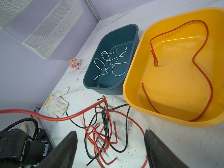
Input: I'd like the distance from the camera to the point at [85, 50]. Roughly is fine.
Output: 0.58 meters
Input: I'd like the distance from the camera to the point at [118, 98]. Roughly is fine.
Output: 0.29 meters
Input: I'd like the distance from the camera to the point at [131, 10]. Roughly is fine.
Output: 0.52 meters
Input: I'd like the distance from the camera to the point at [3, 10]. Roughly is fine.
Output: 0.35 meters
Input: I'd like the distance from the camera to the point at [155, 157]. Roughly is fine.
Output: 0.08 meters
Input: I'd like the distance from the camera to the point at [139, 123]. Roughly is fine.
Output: 0.23 meters
